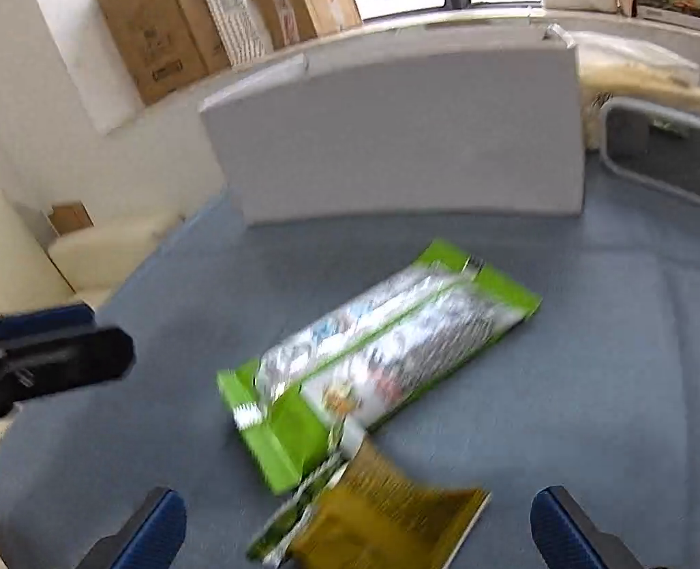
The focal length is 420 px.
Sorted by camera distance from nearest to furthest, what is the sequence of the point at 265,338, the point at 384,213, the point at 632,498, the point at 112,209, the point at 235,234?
the point at 632,498
the point at 265,338
the point at 384,213
the point at 235,234
the point at 112,209

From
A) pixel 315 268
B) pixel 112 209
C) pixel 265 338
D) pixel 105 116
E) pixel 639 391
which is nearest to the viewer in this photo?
pixel 639 391

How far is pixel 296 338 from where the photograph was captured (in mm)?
204

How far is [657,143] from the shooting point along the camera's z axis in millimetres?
290

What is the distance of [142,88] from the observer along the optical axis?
890 mm

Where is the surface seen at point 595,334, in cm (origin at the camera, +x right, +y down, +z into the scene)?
(11.5, 1.9, 17.3)

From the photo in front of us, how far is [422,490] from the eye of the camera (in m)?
0.125

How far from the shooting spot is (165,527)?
0.276 ft

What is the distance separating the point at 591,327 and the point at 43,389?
22.3 cm

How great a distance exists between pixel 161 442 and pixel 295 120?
0.231m

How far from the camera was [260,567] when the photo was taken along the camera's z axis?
128 mm

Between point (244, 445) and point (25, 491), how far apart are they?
17.4 centimetres

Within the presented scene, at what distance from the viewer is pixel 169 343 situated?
0.261 m

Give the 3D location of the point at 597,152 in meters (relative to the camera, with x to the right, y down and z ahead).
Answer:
(0.225, -0.134, 0.329)

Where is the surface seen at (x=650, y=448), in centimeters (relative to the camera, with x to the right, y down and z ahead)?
(11.6, 5.6, 12.1)

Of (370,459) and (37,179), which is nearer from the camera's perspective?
(370,459)

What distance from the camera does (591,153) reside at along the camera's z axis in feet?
1.084

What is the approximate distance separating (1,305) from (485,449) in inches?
51.74

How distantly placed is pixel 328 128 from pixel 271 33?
731 mm

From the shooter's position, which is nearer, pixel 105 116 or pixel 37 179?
pixel 105 116

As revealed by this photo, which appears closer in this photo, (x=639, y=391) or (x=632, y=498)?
(x=632, y=498)

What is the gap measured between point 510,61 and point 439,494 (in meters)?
0.232

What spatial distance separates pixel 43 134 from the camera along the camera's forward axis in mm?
876
